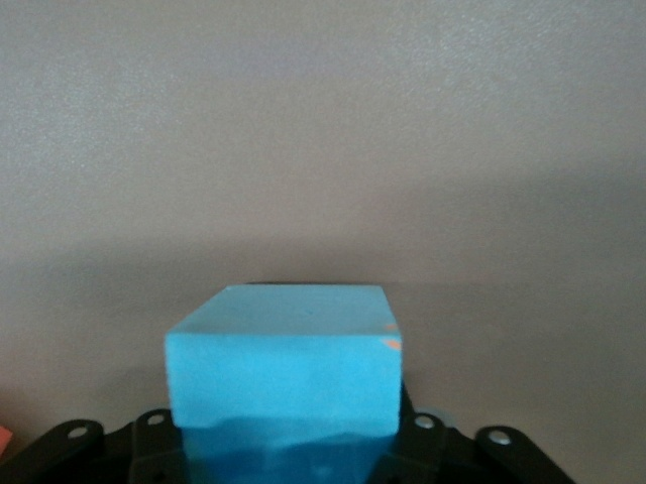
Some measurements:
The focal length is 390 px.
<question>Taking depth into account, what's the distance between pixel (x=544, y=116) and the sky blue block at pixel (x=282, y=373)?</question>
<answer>13 cm</answer>
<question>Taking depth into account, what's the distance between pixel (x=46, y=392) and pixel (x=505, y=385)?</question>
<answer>21 cm</answer>
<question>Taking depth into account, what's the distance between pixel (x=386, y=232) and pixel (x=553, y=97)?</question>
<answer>8 cm</answer>
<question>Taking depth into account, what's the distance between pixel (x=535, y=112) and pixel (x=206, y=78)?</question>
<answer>12 cm</answer>
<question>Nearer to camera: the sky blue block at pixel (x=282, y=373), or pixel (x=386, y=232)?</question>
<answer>the sky blue block at pixel (x=282, y=373)</answer>
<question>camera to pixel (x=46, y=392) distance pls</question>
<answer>18 cm</answer>
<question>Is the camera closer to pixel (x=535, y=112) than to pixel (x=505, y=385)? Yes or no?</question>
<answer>yes</answer>
